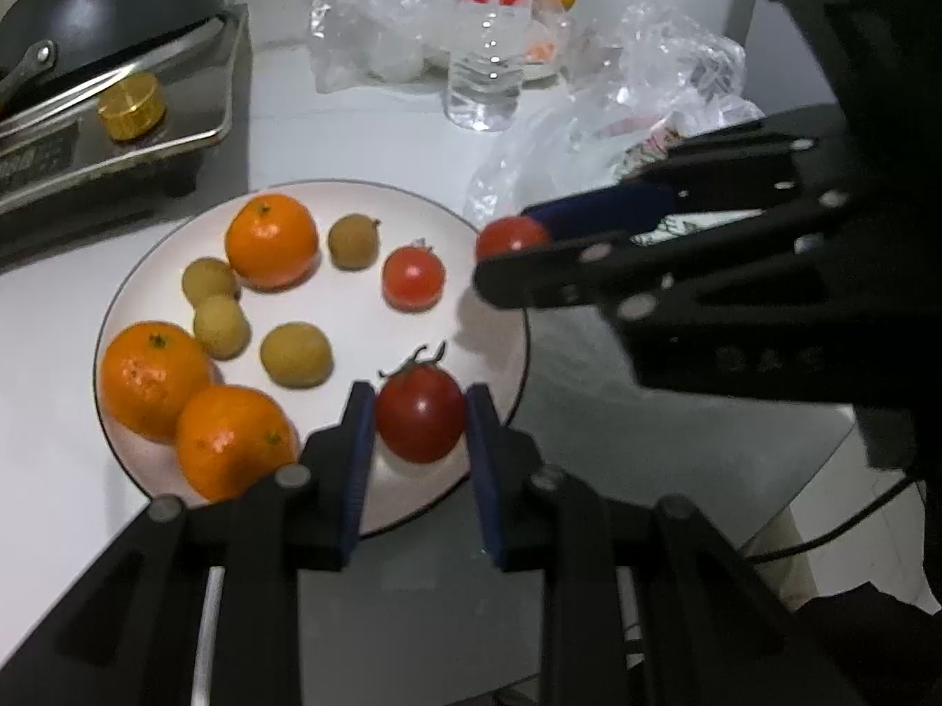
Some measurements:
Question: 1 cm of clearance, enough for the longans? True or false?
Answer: False.

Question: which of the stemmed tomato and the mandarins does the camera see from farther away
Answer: The mandarins.

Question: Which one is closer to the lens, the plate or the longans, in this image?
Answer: The longans.

